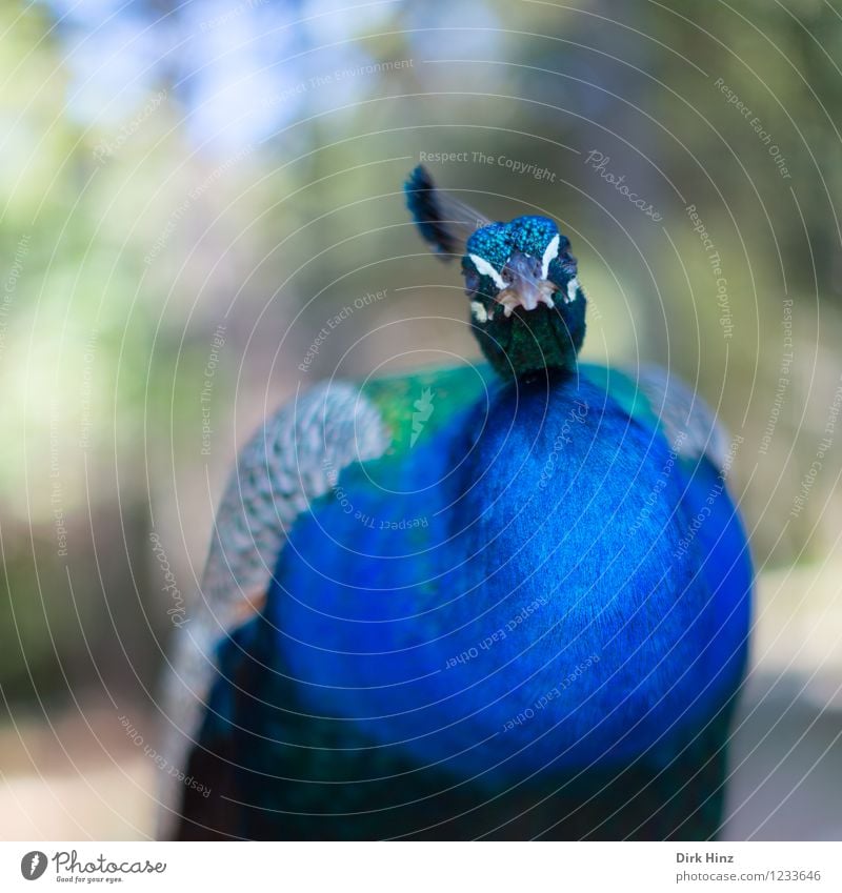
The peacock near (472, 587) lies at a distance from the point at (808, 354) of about 15 in.
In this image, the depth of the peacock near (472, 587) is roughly 25 in.
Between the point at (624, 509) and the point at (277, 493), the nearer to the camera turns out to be the point at (624, 509).
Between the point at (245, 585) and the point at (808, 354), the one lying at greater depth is the point at (808, 354).
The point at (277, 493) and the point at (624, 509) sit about 9 in from each other.
